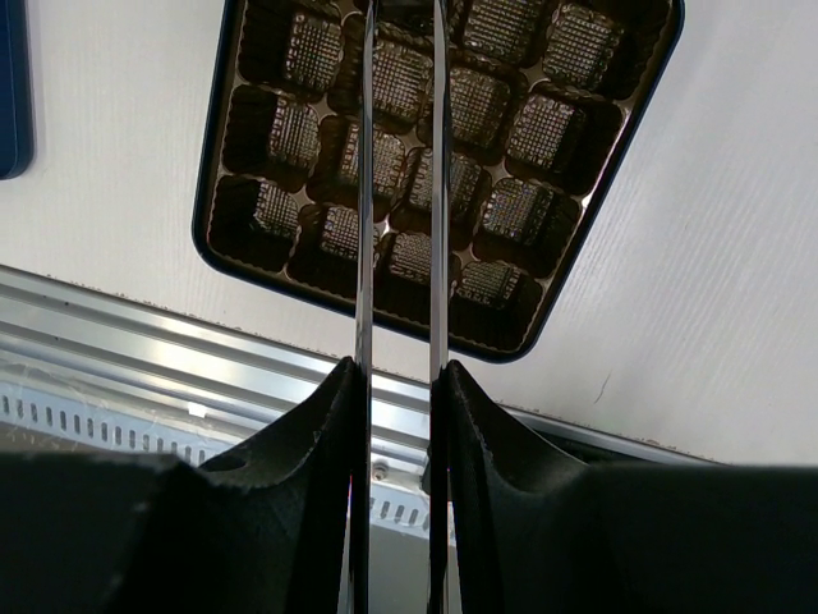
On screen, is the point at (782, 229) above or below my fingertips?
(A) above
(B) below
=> (A) above
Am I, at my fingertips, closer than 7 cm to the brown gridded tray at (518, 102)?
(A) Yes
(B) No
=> (B) No
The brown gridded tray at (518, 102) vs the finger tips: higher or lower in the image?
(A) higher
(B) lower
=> (A) higher
